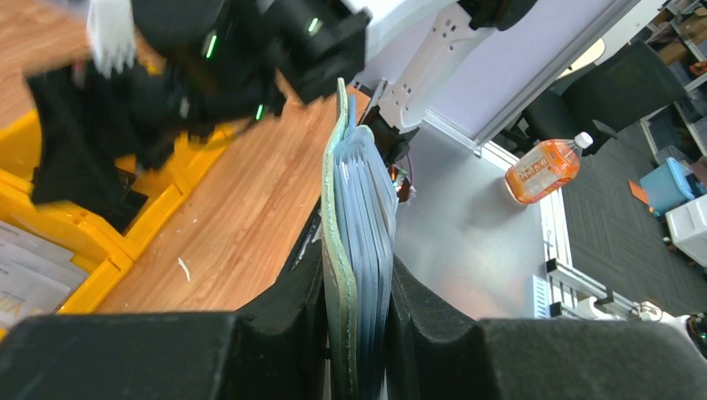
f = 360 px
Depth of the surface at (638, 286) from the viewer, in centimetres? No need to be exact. 250 centimeters
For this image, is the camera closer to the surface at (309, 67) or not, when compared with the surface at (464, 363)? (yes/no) no
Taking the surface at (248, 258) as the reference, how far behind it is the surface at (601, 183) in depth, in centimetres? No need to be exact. 262 centimeters
